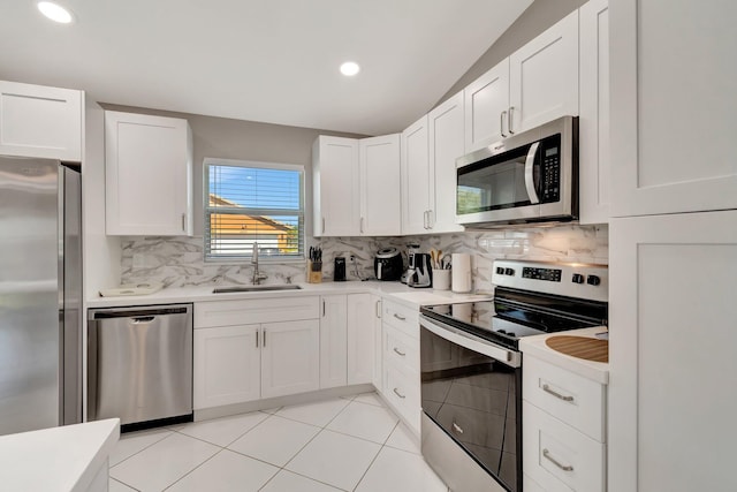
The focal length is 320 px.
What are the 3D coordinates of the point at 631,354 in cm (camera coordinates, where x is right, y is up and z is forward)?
(70, -29, 86)

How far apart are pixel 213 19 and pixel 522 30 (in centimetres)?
189

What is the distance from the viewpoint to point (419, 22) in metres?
2.02

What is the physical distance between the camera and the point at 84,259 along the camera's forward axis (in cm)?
214

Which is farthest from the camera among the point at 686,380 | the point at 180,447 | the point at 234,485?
the point at 180,447

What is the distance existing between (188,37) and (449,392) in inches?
103

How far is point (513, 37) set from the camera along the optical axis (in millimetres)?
2115

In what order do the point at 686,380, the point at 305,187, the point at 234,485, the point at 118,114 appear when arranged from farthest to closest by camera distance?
1. the point at 305,187
2. the point at 118,114
3. the point at 234,485
4. the point at 686,380

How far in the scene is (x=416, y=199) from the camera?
8.97 ft

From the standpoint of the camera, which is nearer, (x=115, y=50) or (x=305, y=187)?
(x=115, y=50)

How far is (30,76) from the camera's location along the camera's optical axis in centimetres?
230

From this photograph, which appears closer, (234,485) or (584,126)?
(584,126)

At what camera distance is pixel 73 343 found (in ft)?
6.63

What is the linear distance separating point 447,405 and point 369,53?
230cm

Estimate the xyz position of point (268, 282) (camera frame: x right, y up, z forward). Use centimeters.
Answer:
(-97, -36, 315)

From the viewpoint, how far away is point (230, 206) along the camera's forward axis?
314 centimetres

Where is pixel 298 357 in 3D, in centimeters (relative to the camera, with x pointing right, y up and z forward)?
(-57, -92, 264)

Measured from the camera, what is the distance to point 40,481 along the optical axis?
0.50 metres

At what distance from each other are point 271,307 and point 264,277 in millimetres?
627

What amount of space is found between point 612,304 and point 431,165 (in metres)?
1.79

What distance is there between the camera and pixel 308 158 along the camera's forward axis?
332cm

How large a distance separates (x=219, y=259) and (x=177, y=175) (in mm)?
835

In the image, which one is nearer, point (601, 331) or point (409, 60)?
point (601, 331)
